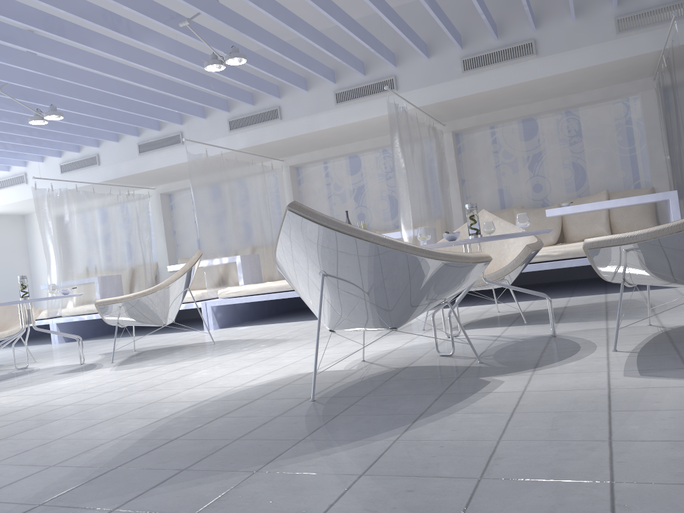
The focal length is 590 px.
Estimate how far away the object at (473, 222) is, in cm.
309.0
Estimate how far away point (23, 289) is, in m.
4.42
